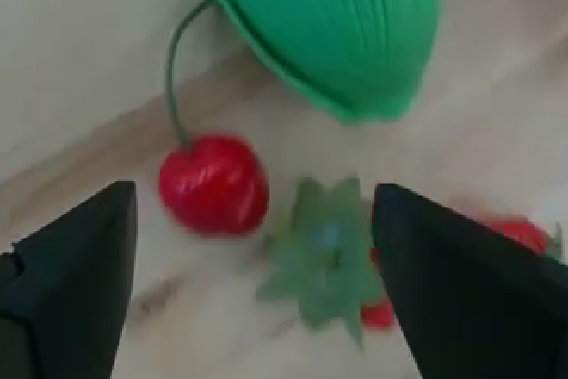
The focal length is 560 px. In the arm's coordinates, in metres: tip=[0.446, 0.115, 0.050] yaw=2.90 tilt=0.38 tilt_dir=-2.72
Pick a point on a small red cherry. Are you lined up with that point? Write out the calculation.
Small red cherry: pixel (214, 185)
Where the gripper would land: (228, 185)
Offset right in the picture: about -0.003 m
Offset up in the picture: about 0.000 m
Picture right, in the arm's axes = (cos(yaw), sin(yaw)) = (cos(2.90), sin(2.90)) = (-0.971, 0.239)
Picture up, in the arm's axes = (-sin(yaw), cos(yaw)) = (-0.239, -0.971)
Move = offset right * picture right + offset up * picture up = -0.003 * (-0.971, 0.239) + 0.000 * (-0.239, -0.971) = (0.003, -0.001) m
New position = tip + move = (0.446, 0.115) + (0.003, -0.001) = (0.449, 0.114) m
Distance to move = sqrt(0.003^2 + (-0.001)^2) = 0.003 m
Lined up (within 0.02 m)? 0.003 < 0.02, so yes
